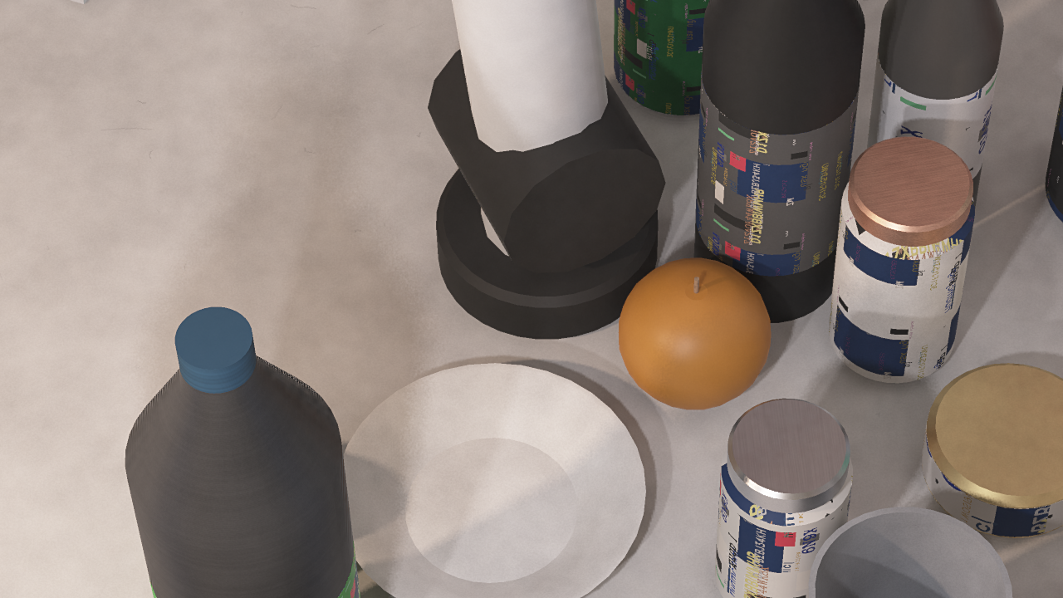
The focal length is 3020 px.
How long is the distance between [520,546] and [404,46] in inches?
13.18

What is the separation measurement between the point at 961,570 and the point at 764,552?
0.091 metres

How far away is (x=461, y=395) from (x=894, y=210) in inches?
9.38

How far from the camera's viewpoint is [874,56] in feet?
5.440

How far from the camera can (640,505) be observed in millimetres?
1459

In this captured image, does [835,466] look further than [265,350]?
No

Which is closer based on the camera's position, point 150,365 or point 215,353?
point 215,353

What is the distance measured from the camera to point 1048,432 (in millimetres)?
1464

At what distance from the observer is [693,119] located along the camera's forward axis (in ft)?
5.358

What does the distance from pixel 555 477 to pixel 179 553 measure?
0.315 meters

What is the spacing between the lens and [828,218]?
58.96 inches

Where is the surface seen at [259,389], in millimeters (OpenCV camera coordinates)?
(-106, 36, 1182)

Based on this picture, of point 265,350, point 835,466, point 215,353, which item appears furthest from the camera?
point 265,350

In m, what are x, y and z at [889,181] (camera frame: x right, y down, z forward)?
(0.170, -0.056, 1.441)

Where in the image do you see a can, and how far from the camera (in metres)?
(998, 450), 1.458 metres

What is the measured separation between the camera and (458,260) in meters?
1.534

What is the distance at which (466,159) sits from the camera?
1491 millimetres

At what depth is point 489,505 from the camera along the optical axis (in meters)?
1.481
